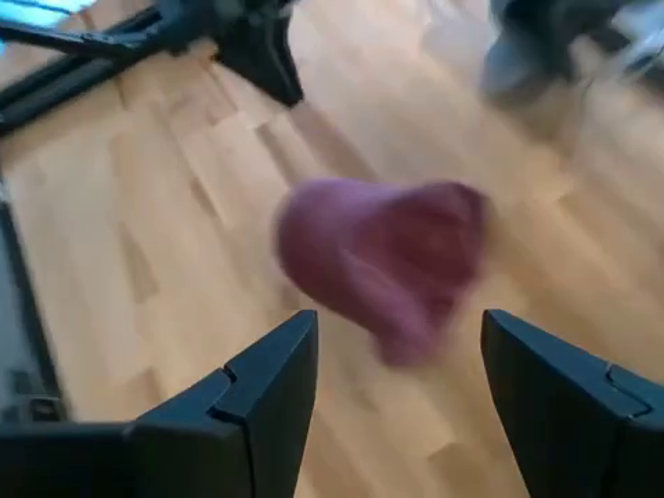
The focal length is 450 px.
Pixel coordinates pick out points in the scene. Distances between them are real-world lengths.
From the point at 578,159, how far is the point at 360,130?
0.250 meters

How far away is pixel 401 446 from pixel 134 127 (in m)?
0.528

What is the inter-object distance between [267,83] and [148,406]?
1.104ft

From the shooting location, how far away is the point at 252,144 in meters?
0.570

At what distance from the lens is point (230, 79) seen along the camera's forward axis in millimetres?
628

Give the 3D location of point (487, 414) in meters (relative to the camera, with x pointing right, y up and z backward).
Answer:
(0.140, -0.148, -0.390)

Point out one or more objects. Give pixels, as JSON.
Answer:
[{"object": "hat", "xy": [385, 256]}]

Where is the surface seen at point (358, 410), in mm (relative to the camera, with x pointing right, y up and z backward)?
(26, -151, -416)

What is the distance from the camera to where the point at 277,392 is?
0.070 metres

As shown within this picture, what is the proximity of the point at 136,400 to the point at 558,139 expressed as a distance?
1.739ft

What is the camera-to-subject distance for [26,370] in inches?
19.48

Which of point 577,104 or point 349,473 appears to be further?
point 577,104

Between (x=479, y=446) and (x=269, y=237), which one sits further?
(x=269, y=237)

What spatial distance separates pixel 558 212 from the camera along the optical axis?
449mm

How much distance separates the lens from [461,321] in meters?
0.427

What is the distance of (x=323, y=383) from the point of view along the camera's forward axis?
43.4 centimetres

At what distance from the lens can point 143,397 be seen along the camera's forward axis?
468 millimetres
